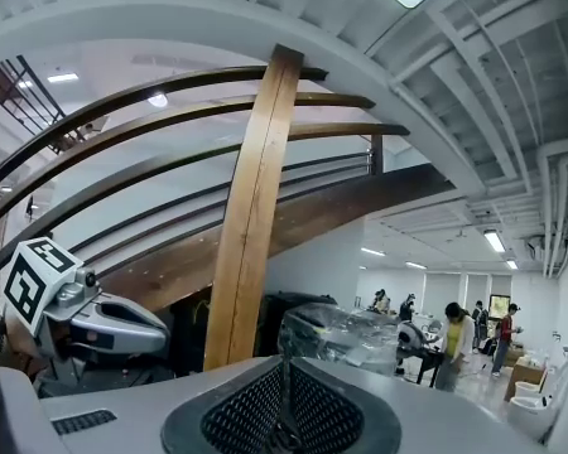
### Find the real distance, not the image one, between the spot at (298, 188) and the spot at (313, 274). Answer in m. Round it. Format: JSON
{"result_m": 1.1}

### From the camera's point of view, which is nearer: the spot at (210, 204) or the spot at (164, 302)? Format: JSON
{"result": "spot at (164, 302)"}

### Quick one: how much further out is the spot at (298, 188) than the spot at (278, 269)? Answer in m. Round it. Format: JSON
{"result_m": 0.4}

